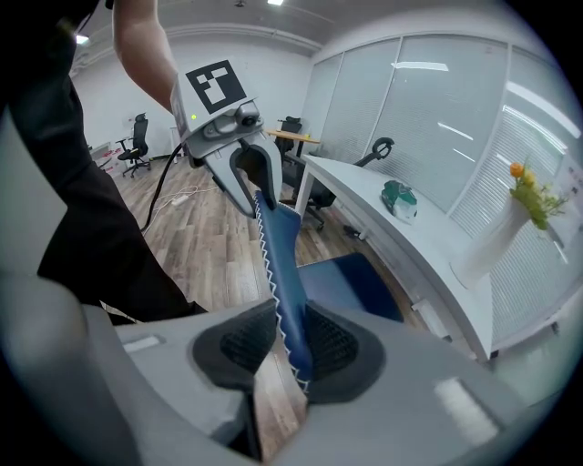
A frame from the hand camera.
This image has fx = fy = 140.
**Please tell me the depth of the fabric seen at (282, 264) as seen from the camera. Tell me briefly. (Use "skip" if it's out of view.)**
I'd say 0.14 metres.

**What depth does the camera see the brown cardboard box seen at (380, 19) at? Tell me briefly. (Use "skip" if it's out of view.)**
skip

